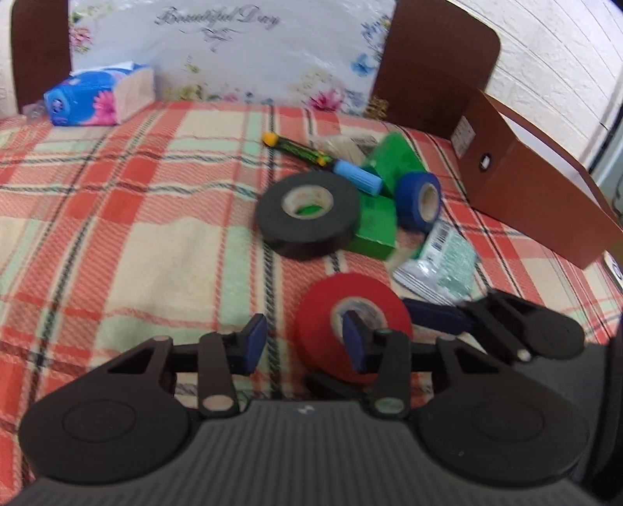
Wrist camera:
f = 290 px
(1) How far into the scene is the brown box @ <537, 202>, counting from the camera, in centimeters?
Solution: about 26.9 cm
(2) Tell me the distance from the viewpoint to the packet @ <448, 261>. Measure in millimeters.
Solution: about 210 mm
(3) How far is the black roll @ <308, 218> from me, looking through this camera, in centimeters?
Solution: about 20.0 cm
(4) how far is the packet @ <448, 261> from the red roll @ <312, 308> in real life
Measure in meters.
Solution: about 0.126 m
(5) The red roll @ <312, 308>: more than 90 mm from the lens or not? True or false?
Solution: true
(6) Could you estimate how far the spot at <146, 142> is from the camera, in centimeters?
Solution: about 26.5 cm
